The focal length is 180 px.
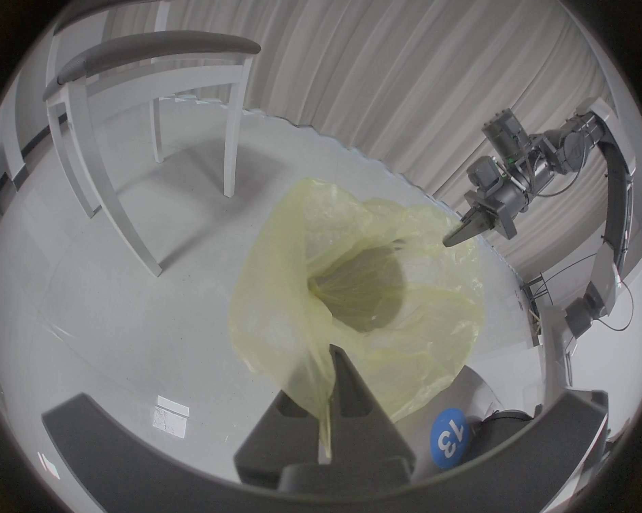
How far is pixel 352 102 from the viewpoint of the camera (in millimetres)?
925

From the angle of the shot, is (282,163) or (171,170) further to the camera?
(282,163)

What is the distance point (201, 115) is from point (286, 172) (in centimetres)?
80.7

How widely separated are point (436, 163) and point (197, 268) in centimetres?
161.4

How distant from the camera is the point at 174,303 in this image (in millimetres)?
319

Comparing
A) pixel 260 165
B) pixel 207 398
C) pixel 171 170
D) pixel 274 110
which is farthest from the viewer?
pixel 274 110

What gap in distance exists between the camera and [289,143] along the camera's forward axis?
0.89 meters

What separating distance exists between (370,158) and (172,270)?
1389 millimetres

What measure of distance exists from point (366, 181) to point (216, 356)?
1057 mm

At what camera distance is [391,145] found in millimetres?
1134

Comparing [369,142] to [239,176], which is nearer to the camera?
[239,176]

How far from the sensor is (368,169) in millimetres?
1120

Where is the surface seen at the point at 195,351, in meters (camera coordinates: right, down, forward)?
(-0.263, 0.199, 0.291)

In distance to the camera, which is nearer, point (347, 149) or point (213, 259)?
point (213, 259)

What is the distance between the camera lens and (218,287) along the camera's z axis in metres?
0.39

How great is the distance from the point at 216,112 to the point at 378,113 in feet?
3.60

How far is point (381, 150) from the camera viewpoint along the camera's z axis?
1168 millimetres

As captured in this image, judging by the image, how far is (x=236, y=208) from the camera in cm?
52.4

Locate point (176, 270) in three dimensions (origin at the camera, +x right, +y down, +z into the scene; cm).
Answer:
(-35.6, 3.4, 35.7)

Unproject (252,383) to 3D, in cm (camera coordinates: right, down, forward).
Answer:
(-14.3, 26.8, 30.7)

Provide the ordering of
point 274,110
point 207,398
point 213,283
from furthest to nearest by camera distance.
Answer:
point 274,110 → point 213,283 → point 207,398

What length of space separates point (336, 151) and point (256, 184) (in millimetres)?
726

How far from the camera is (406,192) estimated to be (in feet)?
3.90
